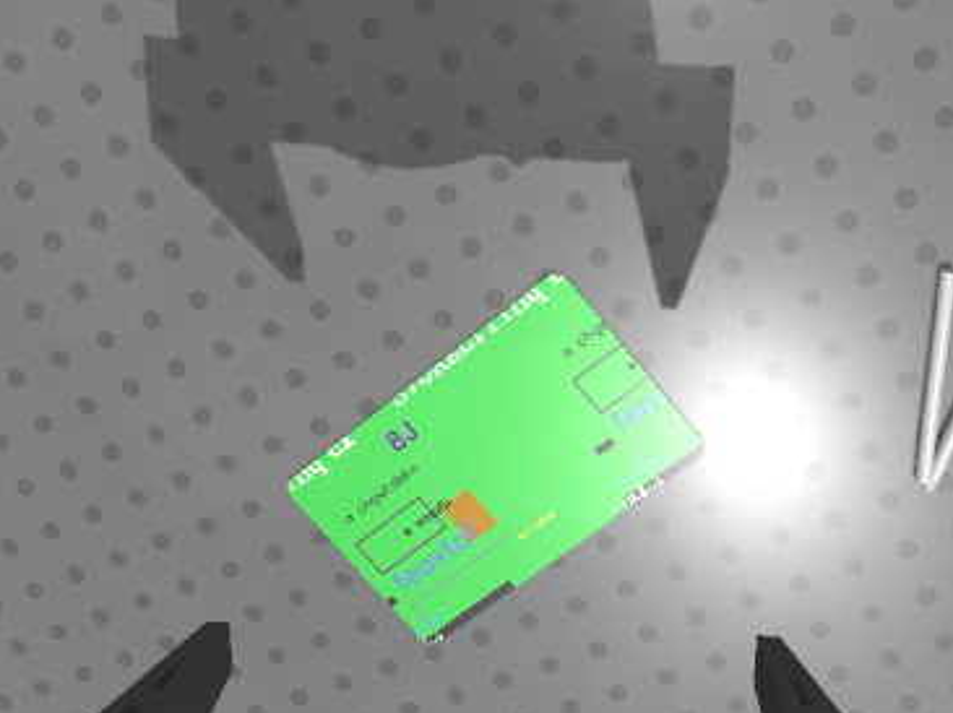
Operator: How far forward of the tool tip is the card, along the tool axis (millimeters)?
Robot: 77 millimetres
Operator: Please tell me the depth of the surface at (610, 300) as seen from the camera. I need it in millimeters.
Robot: 194 millimetres
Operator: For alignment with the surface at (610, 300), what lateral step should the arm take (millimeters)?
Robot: 20 millimetres to the right
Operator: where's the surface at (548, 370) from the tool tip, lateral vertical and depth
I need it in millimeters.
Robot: 6 millimetres to the right, 15 millimetres up and 76 millimetres forward
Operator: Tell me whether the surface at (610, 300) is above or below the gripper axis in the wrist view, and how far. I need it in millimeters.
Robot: 32 millimetres up
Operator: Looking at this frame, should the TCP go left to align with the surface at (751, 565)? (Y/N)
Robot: N
